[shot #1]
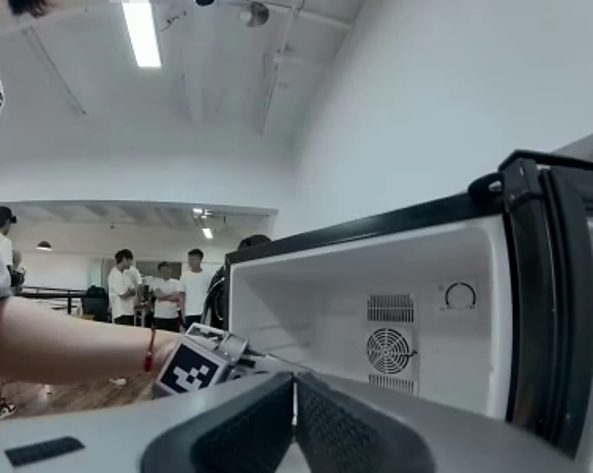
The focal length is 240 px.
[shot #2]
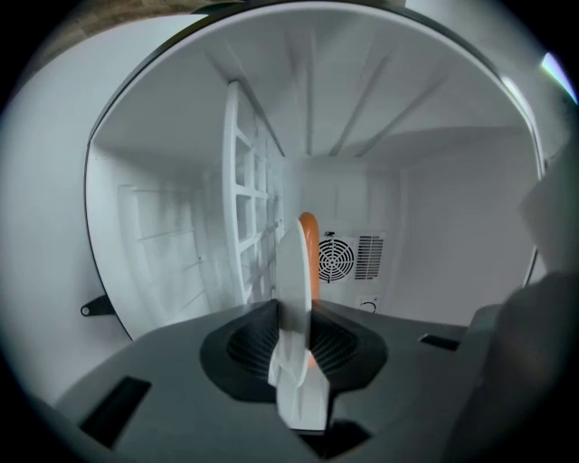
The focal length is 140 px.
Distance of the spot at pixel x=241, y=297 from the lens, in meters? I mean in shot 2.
approximately 0.09 meters
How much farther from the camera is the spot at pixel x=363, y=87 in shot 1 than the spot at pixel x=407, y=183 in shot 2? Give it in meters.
1.20 meters
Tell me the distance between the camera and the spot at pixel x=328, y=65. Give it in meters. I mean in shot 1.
approximately 1.89 meters
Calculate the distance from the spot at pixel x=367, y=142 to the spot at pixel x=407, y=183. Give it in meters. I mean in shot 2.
approximately 0.13 meters
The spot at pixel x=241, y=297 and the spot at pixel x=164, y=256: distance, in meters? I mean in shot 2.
approximately 0.16 meters
